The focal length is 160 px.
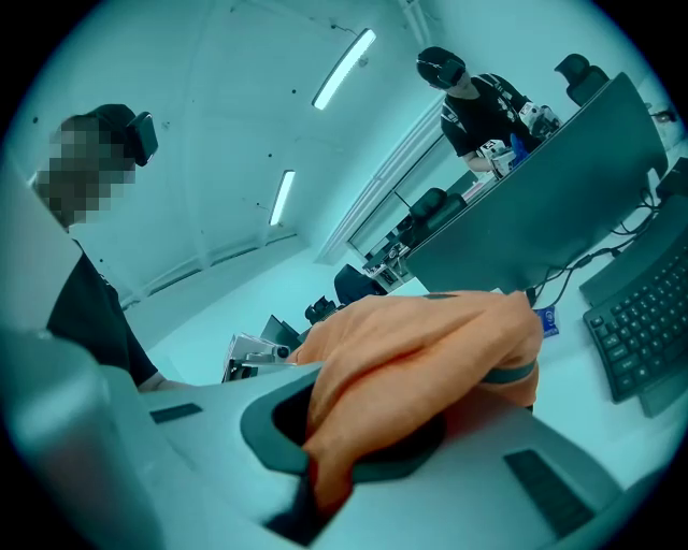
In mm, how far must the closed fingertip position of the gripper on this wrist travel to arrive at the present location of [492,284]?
406

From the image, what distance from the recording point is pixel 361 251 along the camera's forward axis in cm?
421.8

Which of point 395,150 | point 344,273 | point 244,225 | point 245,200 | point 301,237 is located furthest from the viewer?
point 301,237

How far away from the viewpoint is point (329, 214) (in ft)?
11.753

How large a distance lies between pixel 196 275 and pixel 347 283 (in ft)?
10.854

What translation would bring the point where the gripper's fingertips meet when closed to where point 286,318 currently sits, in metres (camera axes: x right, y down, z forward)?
(-1.183, 0.760, 2.997)

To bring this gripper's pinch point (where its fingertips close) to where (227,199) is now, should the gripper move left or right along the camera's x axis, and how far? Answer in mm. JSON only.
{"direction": "left", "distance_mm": 2019}

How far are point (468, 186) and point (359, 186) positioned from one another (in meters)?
1.989

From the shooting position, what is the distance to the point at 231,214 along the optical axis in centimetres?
257.2

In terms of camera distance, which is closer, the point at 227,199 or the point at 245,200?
the point at 227,199

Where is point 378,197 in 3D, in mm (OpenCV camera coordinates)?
(681, -1667, 3101)

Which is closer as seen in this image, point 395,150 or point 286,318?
point 395,150

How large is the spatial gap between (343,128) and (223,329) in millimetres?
4242

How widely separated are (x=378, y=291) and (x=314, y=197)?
3.120 m

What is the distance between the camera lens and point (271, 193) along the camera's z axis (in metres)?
2.827

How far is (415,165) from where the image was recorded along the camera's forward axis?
2.607 meters

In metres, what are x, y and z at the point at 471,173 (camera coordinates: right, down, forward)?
(2.124, -1.774, 2.060)

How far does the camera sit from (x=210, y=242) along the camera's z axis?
2655 millimetres

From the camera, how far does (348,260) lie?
4.290 m

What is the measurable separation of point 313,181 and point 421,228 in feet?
9.446

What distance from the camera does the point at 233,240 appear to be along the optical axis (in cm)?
311.5

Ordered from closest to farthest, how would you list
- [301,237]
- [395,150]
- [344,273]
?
[344,273] → [395,150] → [301,237]

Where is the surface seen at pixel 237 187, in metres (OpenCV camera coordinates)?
(-1.822, -1.522, 2.219)

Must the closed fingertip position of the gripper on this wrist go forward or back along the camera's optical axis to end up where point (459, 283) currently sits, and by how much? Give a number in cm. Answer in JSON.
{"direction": "forward", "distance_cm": 24.7}

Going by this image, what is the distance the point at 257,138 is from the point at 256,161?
403 mm

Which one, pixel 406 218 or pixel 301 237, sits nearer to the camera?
pixel 406 218

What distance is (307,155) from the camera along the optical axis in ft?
8.293
